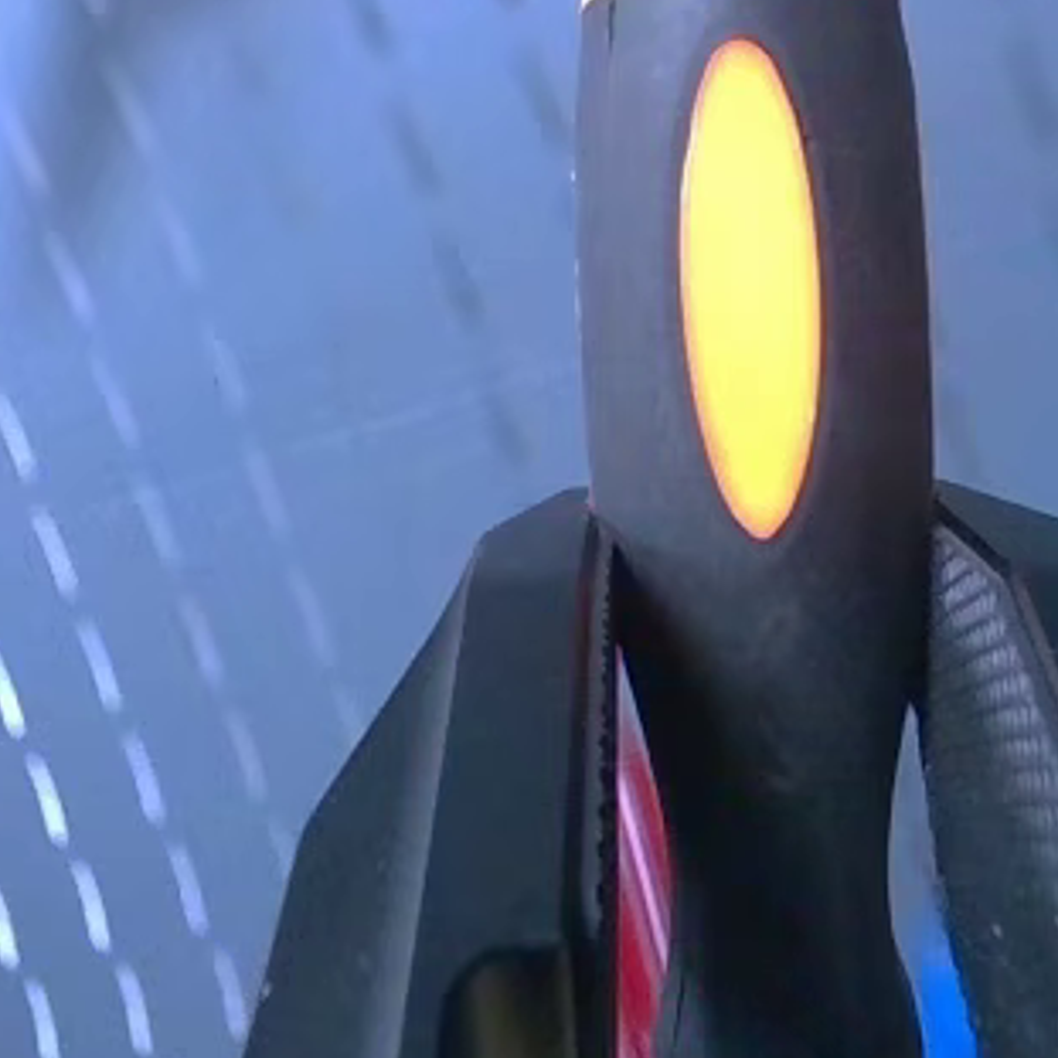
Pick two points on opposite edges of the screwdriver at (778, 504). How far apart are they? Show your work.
Actual size ≈ 2.1 cm
Endpoints: (595, 512), (925, 498)
Apparent size = √((925 − 595)² + (512 − 498)²) = 330 px
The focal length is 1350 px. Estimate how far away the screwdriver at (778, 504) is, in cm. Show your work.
Distance = focal length × actual size ÷ apparent size = 1350 × 2.1 ÷ 330 = 8.6 cm
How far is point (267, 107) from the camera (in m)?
0.204
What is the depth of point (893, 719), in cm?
8.8
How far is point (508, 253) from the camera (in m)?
0.200
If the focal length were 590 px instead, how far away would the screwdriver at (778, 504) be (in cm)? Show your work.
Distance = focal length × actual size ÷ apparent size = 590 × 2.1 ÷ 330 = 3.8 cm
